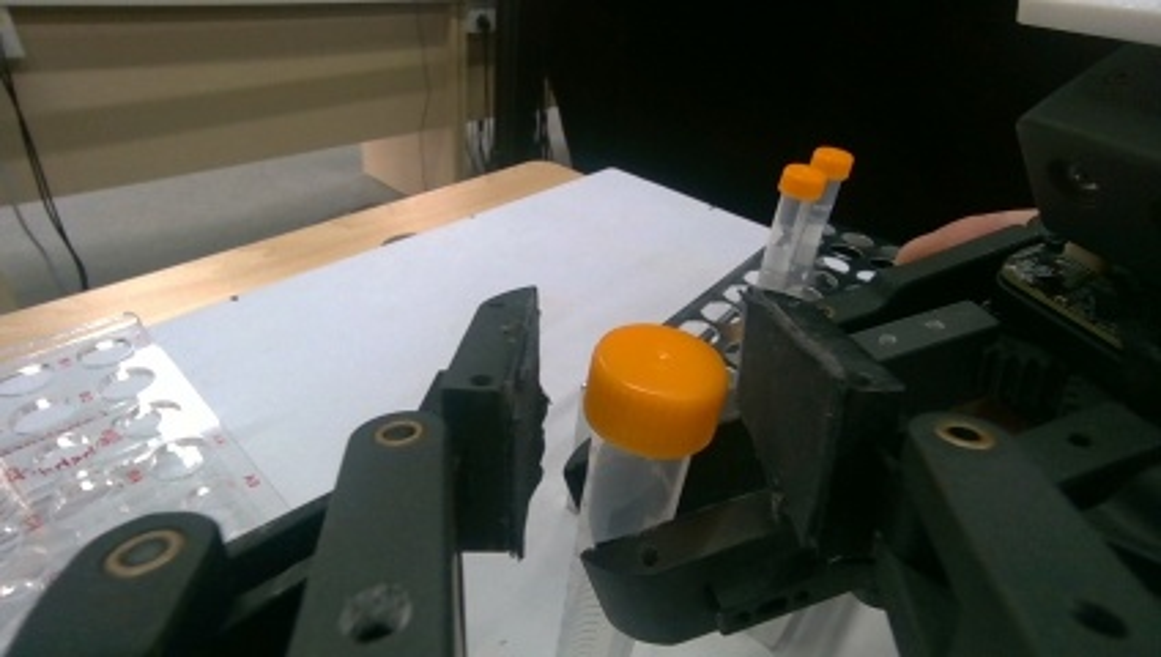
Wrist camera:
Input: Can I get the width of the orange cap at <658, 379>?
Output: 20 mm.
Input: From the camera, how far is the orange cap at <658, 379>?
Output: 87 mm.
